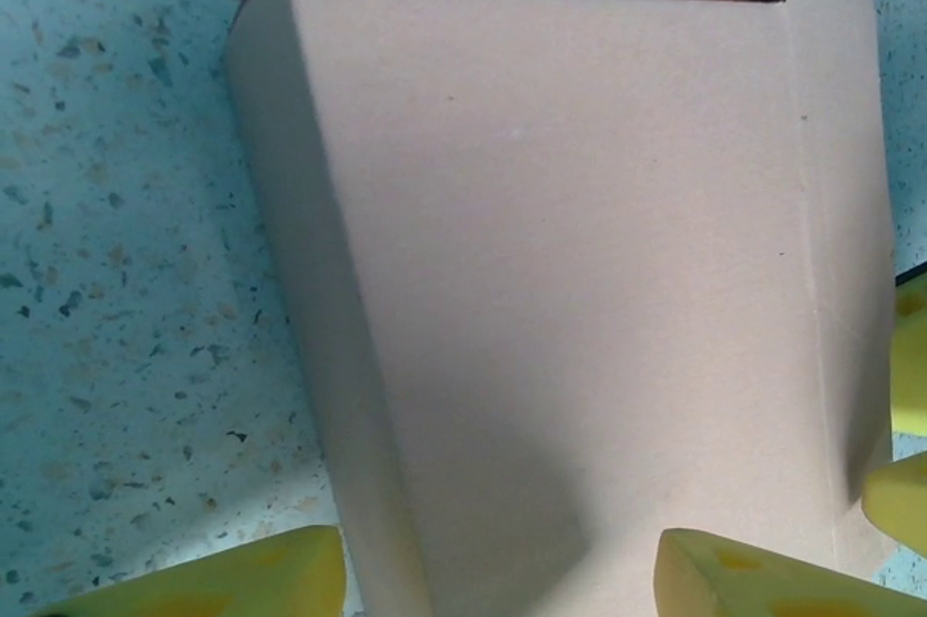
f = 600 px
how much do we translate the arm in the plane normal to the approach direction to target the paper box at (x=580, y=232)
Reply in plain English.
Answer:
1.3 centimeters right and 4.4 centimeters up to line up with the paper box.
How far ahead of the fingertips is the paper box, measured along the gripper's pointing direction? Tell me briefly.
Answer:
2.6 centimeters or so.
